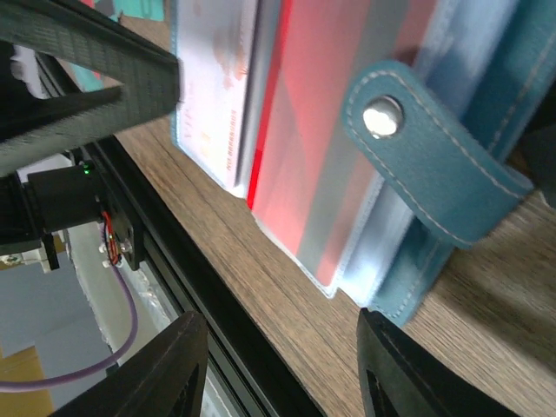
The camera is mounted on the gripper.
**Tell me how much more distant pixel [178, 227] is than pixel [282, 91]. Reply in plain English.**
Behind pixel [282, 91], at a greater camera distance, sits pixel [178, 227], by 15.9 centimetres.

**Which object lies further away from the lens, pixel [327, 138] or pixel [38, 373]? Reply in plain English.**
Between pixel [38, 373] and pixel [327, 138], the one that lies farther from the camera is pixel [38, 373].

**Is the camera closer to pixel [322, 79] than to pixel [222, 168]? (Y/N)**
Y.

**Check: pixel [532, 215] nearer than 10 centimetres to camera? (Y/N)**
Y.

